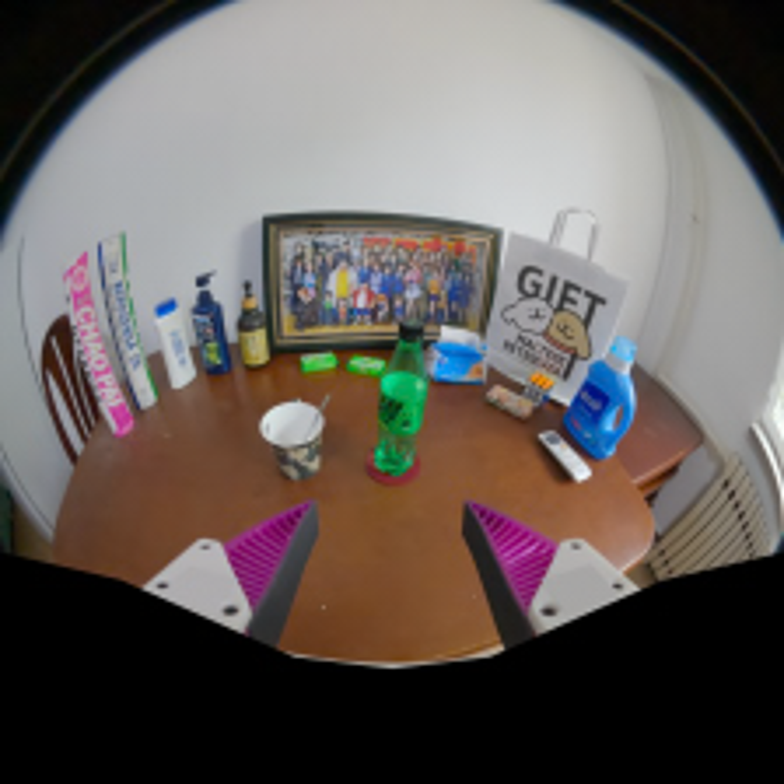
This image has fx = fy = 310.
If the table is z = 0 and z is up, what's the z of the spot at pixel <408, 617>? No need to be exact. 0 millimetres
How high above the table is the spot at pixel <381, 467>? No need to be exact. 17 millimetres
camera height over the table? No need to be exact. 391 millimetres
